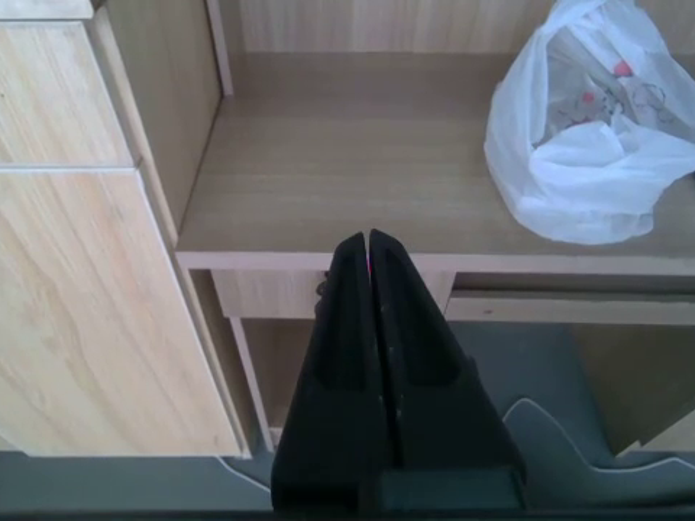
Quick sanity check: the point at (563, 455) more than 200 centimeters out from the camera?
No.

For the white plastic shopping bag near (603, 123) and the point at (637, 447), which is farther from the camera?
The point at (637, 447).

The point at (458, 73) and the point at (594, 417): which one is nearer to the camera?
The point at (458, 73).

